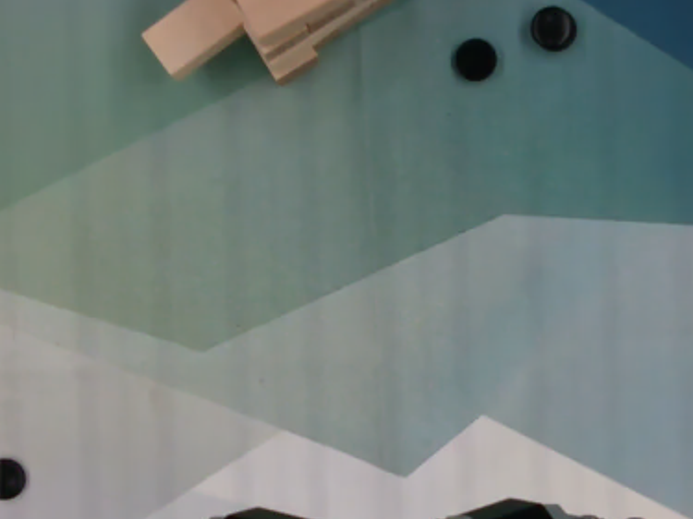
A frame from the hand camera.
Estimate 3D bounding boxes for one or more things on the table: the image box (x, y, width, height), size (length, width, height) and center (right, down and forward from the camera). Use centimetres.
- wooden block: [266, 44, 52, 41]; [2.4, 1.0, 2.6]; [-2.7, -10.0, 43.9] cm

